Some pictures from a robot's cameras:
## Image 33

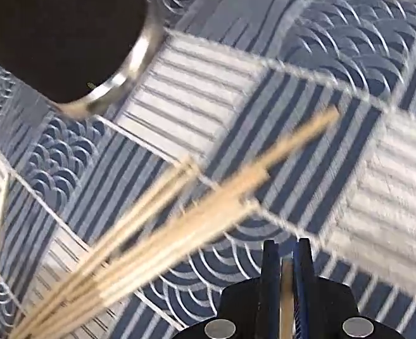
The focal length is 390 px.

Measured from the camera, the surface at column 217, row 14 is 9.5 inches away.
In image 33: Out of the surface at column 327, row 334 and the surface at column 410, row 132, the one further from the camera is the surface at column 410, row 132.
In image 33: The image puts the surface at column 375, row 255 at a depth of 6.2 inches.
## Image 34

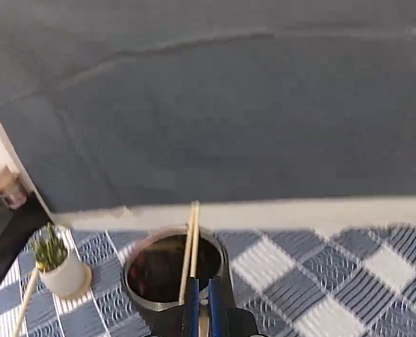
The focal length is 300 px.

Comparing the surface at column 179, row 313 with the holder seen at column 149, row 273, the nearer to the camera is the surface at column 179, row 313.
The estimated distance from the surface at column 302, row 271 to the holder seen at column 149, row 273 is 9.3 inches.
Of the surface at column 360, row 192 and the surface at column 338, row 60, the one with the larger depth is the surface at column 360, row 192.
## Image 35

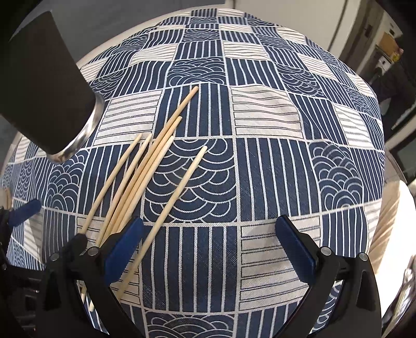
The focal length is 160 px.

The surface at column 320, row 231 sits 4.2 inches from the camera.
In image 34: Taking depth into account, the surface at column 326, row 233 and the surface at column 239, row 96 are 10.5 inches apart.
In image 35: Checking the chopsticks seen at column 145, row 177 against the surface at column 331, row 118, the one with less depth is the chopsticks seen at column 145, row 177.
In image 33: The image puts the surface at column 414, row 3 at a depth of 7.2 inches.
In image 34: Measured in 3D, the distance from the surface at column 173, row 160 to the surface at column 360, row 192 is 13.9 inches.
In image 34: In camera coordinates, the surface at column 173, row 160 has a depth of 20.8 inches.
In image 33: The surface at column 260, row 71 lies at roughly 8.4 inches from the camera.
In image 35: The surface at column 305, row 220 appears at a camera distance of 4.3 inches.
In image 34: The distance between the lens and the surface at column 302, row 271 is 16.1 inches.
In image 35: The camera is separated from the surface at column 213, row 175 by 5.0 inches.
